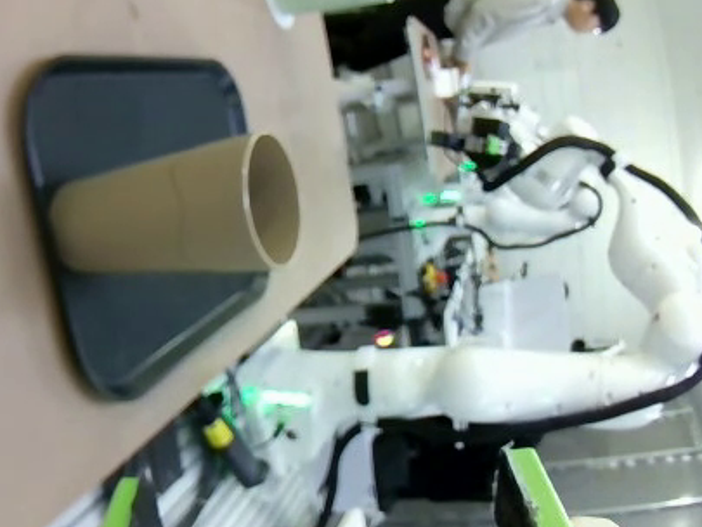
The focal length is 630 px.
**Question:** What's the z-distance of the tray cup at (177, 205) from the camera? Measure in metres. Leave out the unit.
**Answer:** 0.353

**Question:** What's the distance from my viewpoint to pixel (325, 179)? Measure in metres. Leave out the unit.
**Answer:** 0.966

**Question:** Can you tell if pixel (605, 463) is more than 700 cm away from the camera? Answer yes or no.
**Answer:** no

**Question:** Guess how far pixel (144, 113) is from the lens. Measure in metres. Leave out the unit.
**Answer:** 0.517

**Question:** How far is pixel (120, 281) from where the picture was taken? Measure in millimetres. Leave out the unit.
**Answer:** 470

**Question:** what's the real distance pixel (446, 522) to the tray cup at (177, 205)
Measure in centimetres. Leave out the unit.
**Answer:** 415.7

